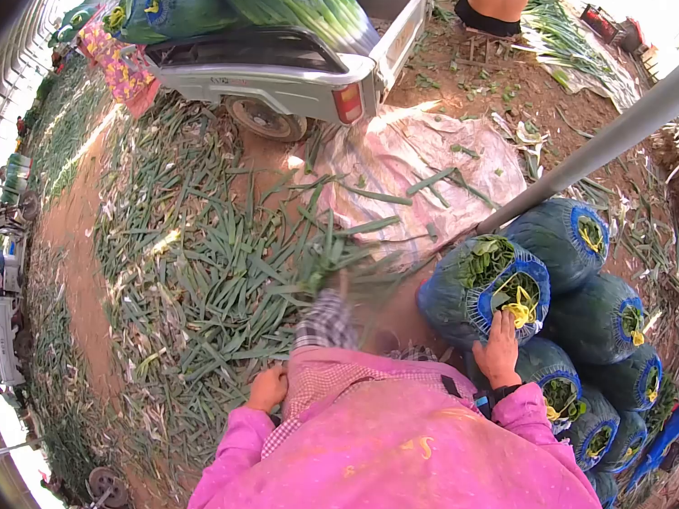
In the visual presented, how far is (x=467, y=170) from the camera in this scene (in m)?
1.225

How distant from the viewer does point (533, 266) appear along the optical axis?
53.0 centimetres

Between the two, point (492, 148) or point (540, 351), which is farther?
point (492, 148)

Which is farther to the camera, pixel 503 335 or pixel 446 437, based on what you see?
pixel 503 335

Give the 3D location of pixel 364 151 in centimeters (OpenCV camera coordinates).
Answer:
(11.5, -49.8, 127.8)

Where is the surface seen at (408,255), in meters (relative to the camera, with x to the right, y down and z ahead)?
(0.301, 0.003, 1.197)

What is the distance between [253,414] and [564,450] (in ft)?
1.657

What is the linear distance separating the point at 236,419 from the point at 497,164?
1460 mm

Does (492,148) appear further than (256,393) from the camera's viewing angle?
Yes

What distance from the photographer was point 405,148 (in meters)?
1.266

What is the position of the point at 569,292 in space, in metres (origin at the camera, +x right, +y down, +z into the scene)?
(0.687, 0.113, 0.627)

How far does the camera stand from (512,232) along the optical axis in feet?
2.419

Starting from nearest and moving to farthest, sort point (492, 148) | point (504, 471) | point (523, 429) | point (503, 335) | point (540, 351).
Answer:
point (504, 471), point (523, 429), point (503, 335), point (540, 351), point (492, 148)

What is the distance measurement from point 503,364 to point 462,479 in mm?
327

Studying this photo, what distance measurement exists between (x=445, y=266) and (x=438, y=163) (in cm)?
81.4

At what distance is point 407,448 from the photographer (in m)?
0.196

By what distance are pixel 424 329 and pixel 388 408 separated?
946 mm

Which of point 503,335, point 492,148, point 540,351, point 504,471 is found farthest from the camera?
point 492,148

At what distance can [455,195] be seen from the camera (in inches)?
48.13

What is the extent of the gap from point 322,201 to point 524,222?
883 millimetres

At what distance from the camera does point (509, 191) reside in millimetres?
1184

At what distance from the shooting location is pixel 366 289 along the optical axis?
4.029 feet

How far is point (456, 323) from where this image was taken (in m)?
0.577
